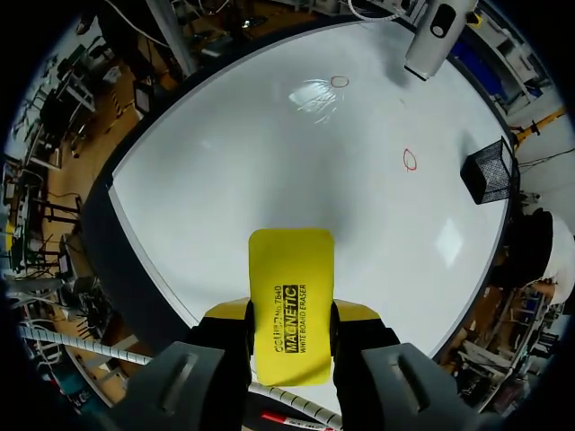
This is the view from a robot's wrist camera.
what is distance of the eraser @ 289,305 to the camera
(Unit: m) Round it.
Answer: The camera is 0.09 metres from the eraser @ 289,305.
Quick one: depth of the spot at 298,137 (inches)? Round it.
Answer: Somewhere near 8 inches.
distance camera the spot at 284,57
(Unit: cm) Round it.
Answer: The camera is 23 centimetres from the spot at 284,57.
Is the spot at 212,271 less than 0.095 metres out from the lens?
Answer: Nope.
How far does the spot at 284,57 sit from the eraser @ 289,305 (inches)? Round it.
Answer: Close to 14 inches.
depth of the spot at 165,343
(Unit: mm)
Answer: It's about 179 millimetres away.
